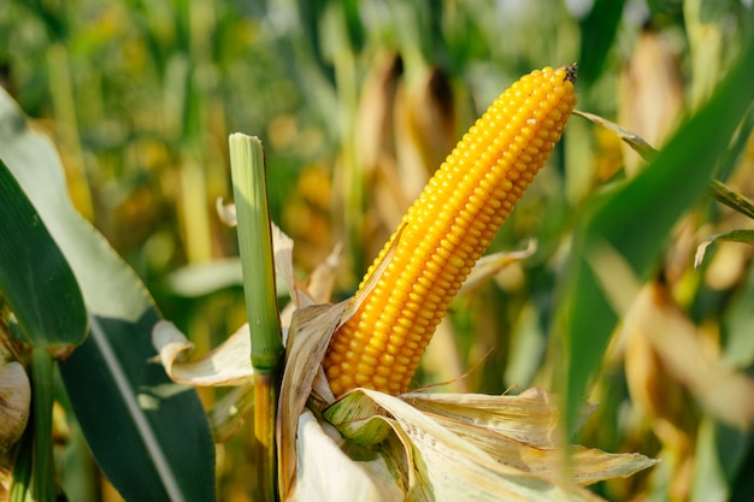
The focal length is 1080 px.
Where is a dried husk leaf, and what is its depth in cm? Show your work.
Location: (522, 433)
Edges: (406, 395), (635, 472)
Size in pixels = sqrt((635 - 406)^2 + (472 - 395)^2) = 242 px
Real size ≈ 11.0 cm
Depth = focal length * real size / size in pixels = 1080 * 11.0 / 242 = 49.1 cm
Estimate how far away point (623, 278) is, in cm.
34.5
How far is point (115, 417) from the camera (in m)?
0.57
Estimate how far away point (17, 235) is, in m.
0.50
